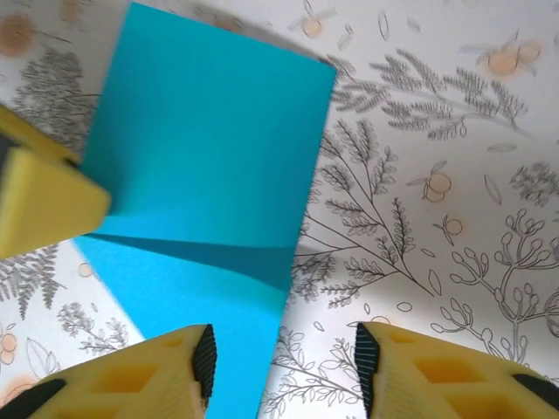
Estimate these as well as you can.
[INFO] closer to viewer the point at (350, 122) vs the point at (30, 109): the point at (350, 122)
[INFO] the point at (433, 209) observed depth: 15.2 cm
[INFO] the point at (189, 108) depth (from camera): 15.0 cm
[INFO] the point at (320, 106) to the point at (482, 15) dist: 8.3 cm
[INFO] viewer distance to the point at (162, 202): 14.7 cm
